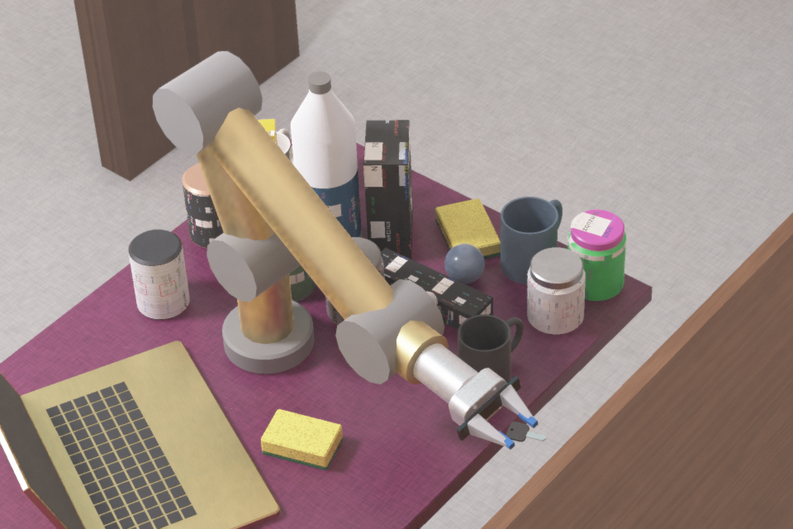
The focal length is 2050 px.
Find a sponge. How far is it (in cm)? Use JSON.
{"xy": [301, 440], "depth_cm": 264.7}
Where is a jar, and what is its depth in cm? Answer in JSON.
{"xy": [556, 291], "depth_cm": 275.8}
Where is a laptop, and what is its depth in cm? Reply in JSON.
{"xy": [133, 449], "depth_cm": 266.7}
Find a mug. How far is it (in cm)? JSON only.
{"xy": [488, 343], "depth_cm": 276.0}
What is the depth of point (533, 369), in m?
2.767
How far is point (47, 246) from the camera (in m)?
4.422
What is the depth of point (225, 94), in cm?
256.4
